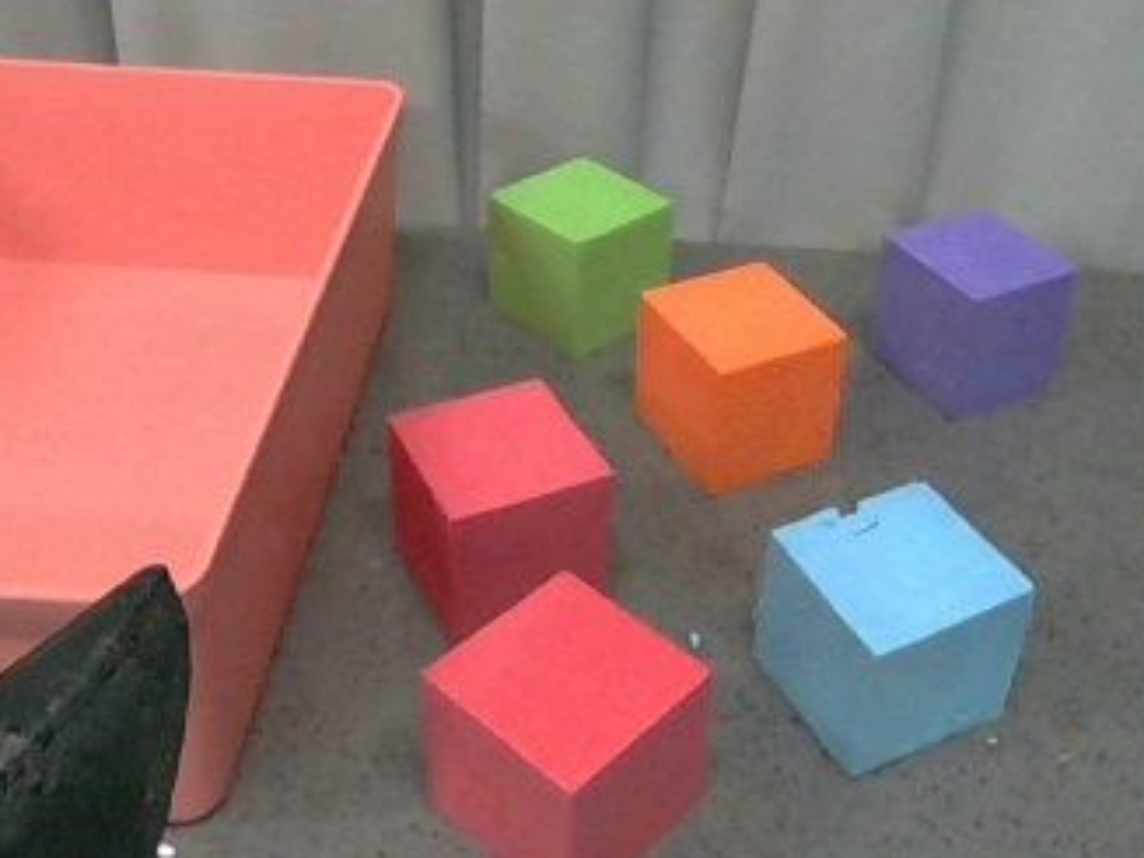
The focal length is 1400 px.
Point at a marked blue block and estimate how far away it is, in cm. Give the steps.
Position in the image: (893, 611)
Edge pixels: (771, 671), (1017, 571)
Size in pixels = √((1017 − 771)² + (671 − 571)²) = 266 px
Actual size ≈ 8.7 cm
Distance from the camera = focal length × actual size / size in pixels = 1400 × 8.7 / 266 = 45.8 cm
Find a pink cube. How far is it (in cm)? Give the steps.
Position in the image: (568, 716)
Edge pixels: (465, 833), (660, 637)
Size in pixels = √((660 − 465)² + (833 − 637)²) = 276 px
Actual size ≈ 8.1 cm
Distance from the camera = focal length × actual size / size in pixels = 1400 × 8.1 / 276 = 41.1 cm
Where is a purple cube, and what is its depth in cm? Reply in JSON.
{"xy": [970, 295], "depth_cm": 57.5}
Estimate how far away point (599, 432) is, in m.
0.586
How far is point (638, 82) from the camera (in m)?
0.684
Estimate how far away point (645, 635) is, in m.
0.406
